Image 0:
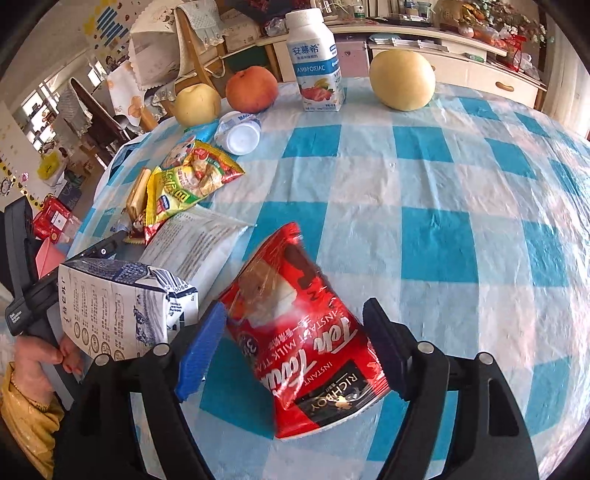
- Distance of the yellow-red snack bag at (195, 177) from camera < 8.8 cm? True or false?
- false
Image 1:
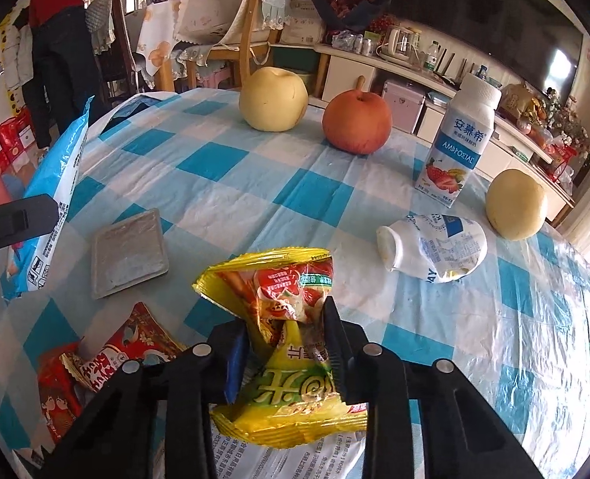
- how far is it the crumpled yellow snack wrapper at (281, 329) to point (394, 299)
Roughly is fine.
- around 9 cm
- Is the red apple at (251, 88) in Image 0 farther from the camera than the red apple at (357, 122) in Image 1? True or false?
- true
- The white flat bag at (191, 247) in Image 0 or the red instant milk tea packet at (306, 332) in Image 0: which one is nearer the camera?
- the red instant milk tea packet
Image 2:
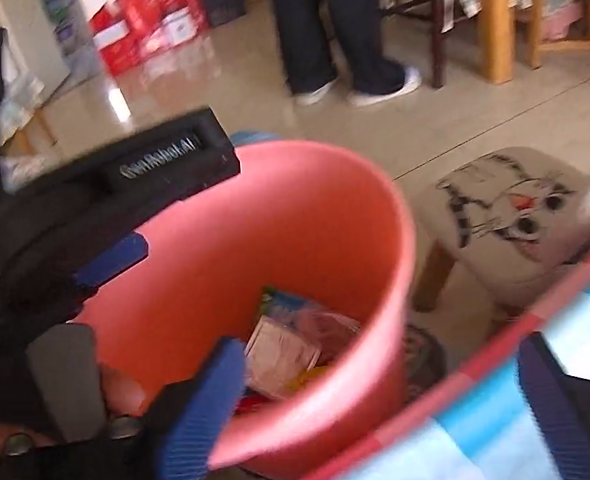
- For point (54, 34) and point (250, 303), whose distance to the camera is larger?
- point (54, 34)
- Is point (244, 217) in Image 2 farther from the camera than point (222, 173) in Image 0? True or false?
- true
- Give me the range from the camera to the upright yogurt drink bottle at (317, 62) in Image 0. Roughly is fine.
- around 19 cm
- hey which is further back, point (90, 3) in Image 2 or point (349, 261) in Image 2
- point (90, 3) in Image 2
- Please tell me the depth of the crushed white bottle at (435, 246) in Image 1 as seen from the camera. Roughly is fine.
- around 16 cm
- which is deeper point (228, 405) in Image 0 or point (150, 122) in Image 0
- point (150, 122) in Image 0
